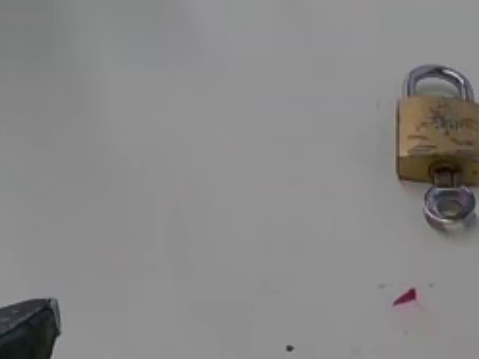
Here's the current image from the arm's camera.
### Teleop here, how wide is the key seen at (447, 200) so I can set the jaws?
roughly 1.2 cm

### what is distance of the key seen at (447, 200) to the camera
Depth: 20.2 cm.

